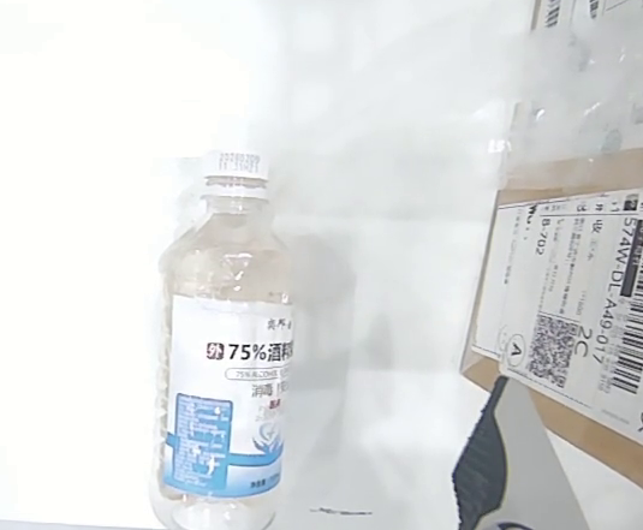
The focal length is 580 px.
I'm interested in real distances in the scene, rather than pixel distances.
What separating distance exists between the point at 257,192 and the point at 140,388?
0.125 m

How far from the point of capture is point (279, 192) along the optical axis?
0.306 m

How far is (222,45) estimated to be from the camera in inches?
11.59

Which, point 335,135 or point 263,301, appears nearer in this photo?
point 263,301

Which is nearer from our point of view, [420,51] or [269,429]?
[269,429]

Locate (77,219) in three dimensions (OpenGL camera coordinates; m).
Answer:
(-0.124, 0.025, -0.285)

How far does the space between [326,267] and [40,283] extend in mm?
152

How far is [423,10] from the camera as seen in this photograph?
313 mm

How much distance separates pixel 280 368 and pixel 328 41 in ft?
0.534

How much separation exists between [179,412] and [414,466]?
156mm

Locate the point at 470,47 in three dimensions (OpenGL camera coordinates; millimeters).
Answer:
(71, 105, -319)

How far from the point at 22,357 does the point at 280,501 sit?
17.0cm

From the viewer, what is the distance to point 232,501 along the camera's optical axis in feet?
0.804

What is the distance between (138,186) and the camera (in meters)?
0.291

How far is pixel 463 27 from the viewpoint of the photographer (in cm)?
31.7

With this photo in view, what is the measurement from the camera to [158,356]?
0.296 meters

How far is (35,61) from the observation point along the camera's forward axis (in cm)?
27.5

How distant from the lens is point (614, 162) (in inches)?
9.45

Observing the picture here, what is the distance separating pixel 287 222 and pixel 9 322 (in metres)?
0.158

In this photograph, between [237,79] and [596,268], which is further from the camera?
[237,79]

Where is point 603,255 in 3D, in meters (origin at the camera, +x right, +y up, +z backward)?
(0.100, 0.002, -0.232)
